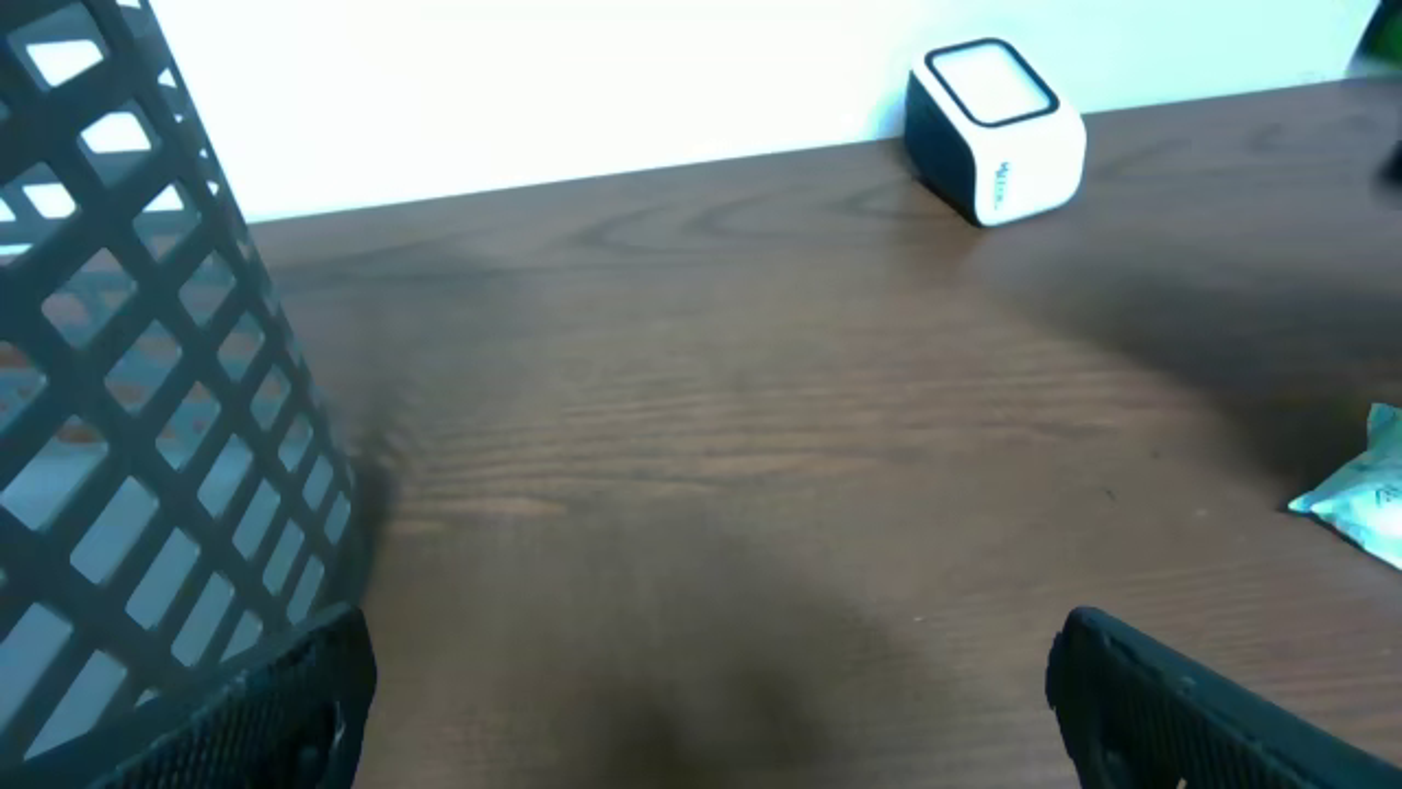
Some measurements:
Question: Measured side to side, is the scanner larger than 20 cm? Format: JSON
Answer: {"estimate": false}

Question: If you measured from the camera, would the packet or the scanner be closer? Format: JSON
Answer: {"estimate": "packet"}

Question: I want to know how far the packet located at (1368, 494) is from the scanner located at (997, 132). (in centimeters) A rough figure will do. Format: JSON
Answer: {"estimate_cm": 27}

